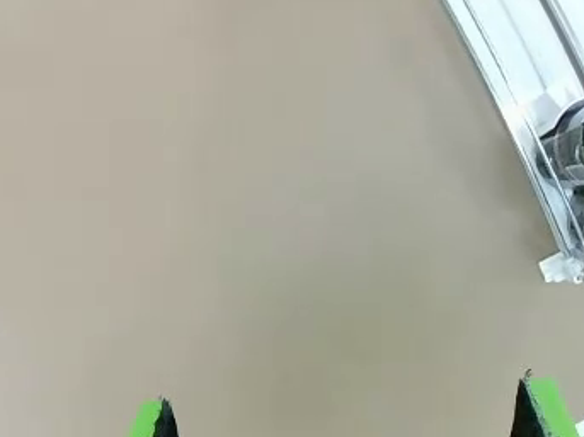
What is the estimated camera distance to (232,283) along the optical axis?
45.8 cm

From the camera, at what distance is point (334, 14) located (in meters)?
0.438

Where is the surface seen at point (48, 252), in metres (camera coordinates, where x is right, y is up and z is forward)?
(-0.198, -0.027, 0.475)

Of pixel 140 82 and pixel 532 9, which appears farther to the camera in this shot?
pixel 140 82

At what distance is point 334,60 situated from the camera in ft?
1.444

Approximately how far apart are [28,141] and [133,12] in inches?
5.34

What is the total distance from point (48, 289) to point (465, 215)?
333 millimetres

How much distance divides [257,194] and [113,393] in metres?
0.201

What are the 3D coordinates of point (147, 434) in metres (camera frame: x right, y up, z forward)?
(-0.031, -0.047, 0.126)

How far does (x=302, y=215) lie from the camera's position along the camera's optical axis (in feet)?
1.474

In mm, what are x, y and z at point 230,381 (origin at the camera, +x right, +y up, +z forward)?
(-47, -125, 463)

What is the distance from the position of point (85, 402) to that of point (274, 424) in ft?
0.522

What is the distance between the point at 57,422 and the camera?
1.584ft

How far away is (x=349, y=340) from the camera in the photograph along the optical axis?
450 mm

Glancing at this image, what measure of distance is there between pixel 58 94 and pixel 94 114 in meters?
0.038

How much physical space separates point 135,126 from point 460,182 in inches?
9.73

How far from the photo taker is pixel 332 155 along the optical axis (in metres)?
0.444

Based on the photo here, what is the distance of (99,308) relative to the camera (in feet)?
1.549

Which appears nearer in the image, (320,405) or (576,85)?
(576,85)

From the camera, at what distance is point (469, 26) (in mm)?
420
